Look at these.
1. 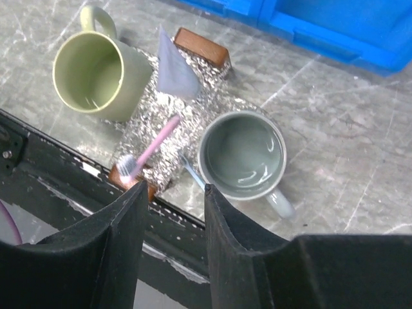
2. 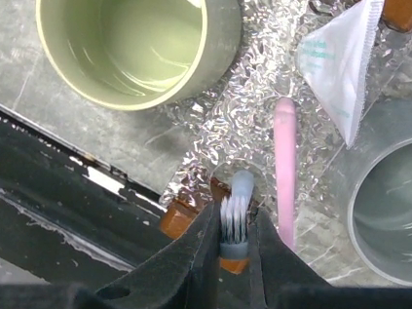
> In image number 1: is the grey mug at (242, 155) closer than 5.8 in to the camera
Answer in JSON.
{"value": false}
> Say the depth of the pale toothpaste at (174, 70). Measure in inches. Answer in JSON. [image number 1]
{"value_in": 9.3}
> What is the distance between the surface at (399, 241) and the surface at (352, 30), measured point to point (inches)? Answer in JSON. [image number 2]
{"value_in": 7.6}
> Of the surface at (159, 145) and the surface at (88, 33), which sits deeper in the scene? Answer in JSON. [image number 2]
{"value": "surface at (159, 145)"}
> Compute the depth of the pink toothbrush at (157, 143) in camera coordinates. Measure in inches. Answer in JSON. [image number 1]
{"value_in": 10.8}
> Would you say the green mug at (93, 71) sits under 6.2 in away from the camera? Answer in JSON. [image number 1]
{"value": false}
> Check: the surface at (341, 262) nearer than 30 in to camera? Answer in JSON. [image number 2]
{"value": true}
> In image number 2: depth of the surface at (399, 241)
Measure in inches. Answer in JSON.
{"value_in": 10.9}
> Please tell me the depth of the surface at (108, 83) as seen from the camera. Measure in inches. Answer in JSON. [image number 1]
{"value_in": 15.5}
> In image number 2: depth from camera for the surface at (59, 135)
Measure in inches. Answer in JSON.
{"value_in": 13.7}
